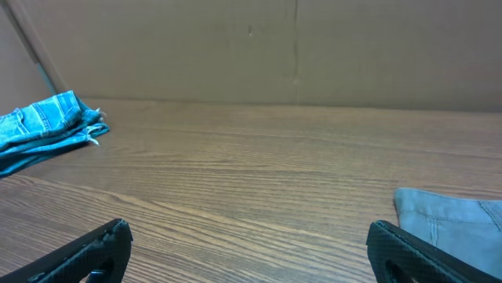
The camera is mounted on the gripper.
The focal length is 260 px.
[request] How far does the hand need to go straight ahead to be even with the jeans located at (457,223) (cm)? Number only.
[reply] 15
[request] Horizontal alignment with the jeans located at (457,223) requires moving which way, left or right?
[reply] right
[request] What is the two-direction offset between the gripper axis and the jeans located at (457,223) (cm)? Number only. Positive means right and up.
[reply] [23, -13]
